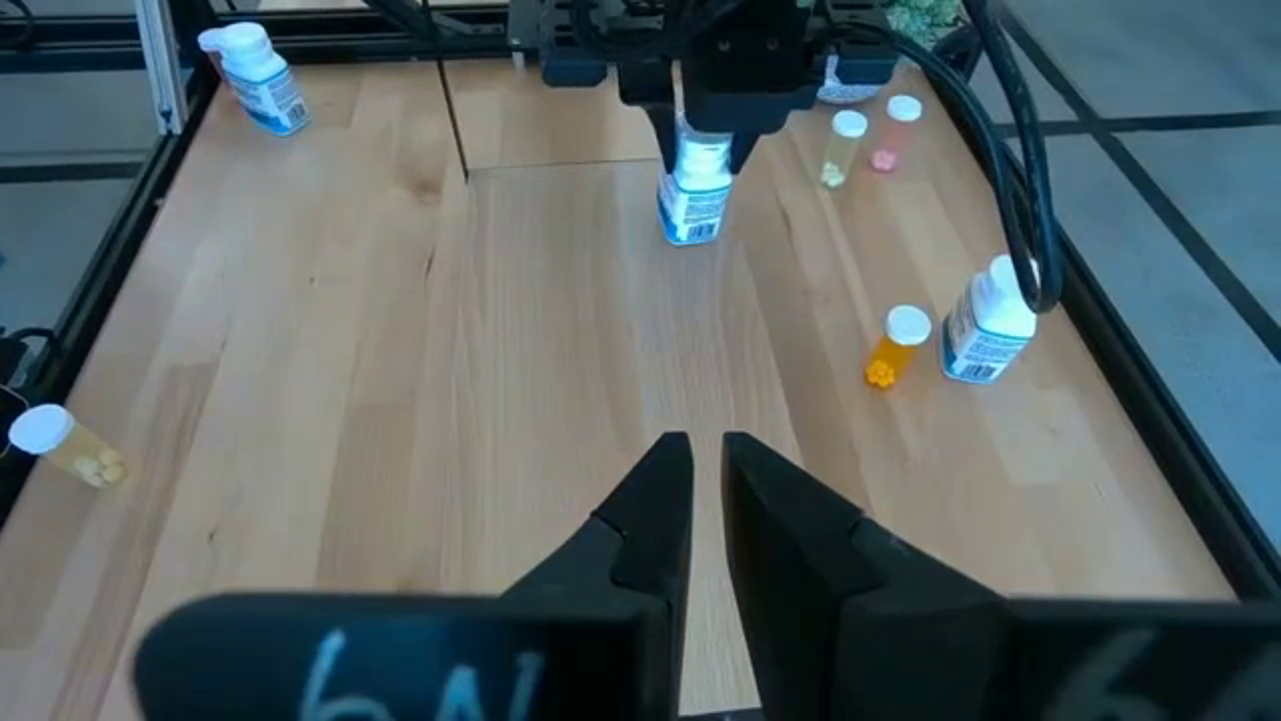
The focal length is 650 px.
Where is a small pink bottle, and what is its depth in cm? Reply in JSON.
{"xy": [905, 107], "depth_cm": 53.5}
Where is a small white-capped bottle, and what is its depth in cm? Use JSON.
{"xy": [989, 323], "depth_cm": 40.5}
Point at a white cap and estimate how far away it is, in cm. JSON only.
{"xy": [43, 427], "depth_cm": 35.1}
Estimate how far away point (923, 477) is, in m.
0.41
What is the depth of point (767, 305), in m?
0.49
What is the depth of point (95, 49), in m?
0.65
